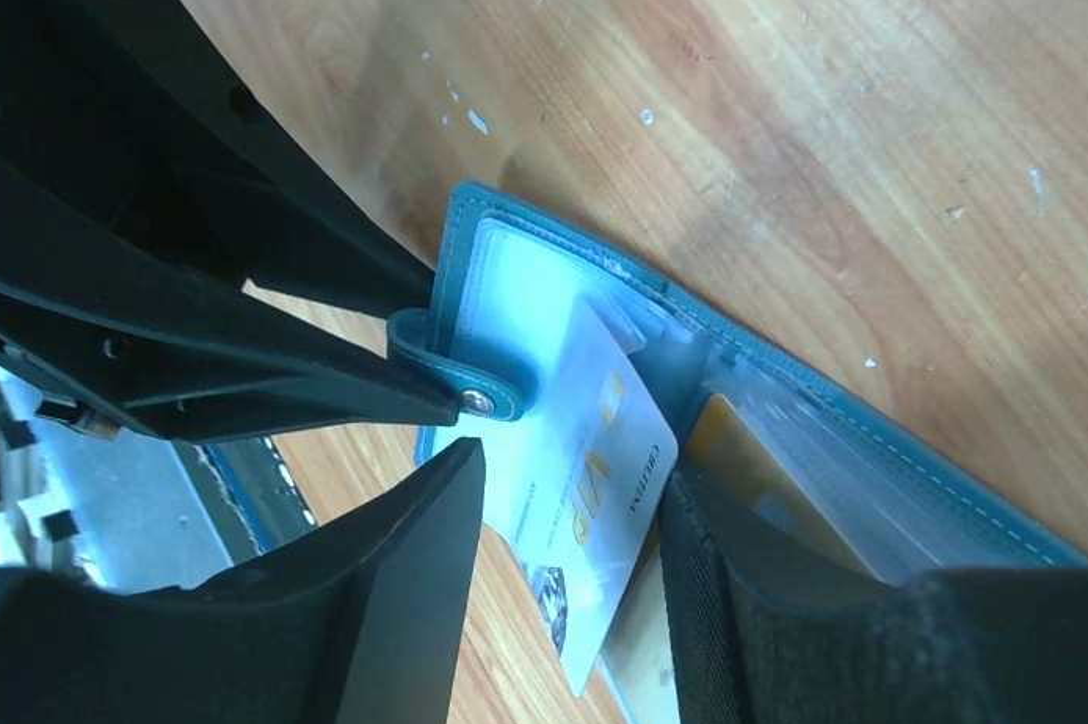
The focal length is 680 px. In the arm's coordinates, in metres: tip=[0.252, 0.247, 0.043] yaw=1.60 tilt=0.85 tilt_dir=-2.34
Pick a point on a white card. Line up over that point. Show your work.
White card: pixel (580, 458)
Going straight down, the gripper lands at: (598, 435)
Error right in the image ≈ -0.007 m
Error up in the image ≈ -0.008 m
Image right, in the arm's axes = (cos(yaw), sin(yaw)) = (cos(1.60), sin(1.60)) = (-0.029, 1.000)
Image up, in the arm's axes = (-sin(yaw), cos(yaw)) = (-1.000, -0.029)
Move = error right · image right + error up · image up = -0.007 · (-0.029, 1.000) + (-0.008) · (-1.000, -0.029) = (0.008, -0.007) m
Target = tip + move = (0.252, 0.247) + (0.008, -0.007) = (0.260, 0.240) m
Distance to move = √(0.008² + (-0.007)²) = 0.011 m
Lined up already (within 0.02 m)? 0.011 < 0.02, so yes
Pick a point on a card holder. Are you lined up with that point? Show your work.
Card holder: pixel (917, 516)
Going straight down, the gripper lands at: (598, 435)
Error right in the image ≈ 0.068 m
Error up in the image ≈ -0.001 m
Image right, in the arm's axes = (cos(yaw), sin(yaw)) = (cos(1.60), sin(1.60)) = (-0.029, 1.000)
Image up, in the arm's axes = (-sin(yaw), cos(yaw)) = (-1.000, -0.029)
Move = error right · image right + error up · image up = 0.068 · (-0.029, 1.000) + (-0.001) · (-1.000, -0.029) = (-0.001, 0.068) m
Target = tip + move = (0.252, 0.247) + (-0.001, 0.068) = (0.251, 0.315) m
Distance to move = √((-0.001)² + 0.068²) = 0.068 m
Lined up (within 0.02 m)? 0.068 ≥ 0.02, so no
